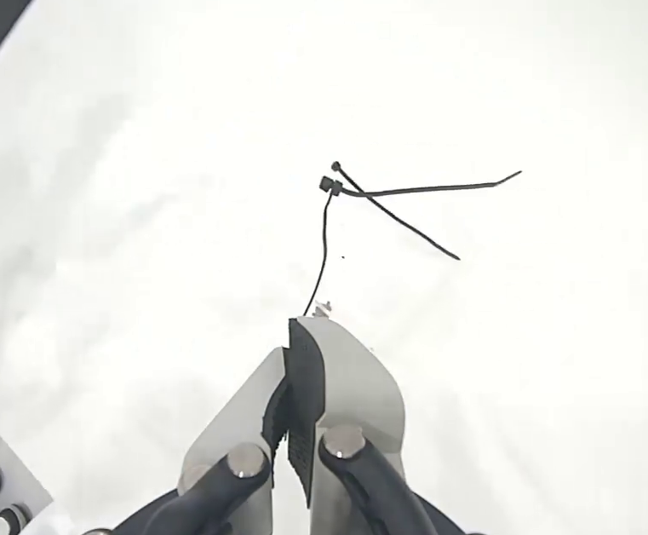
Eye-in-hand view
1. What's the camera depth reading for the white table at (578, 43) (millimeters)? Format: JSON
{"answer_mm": 286}
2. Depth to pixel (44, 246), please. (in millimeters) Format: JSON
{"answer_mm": 322}
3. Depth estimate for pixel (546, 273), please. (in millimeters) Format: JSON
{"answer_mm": 254}
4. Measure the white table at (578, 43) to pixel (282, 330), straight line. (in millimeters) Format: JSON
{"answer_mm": 275}
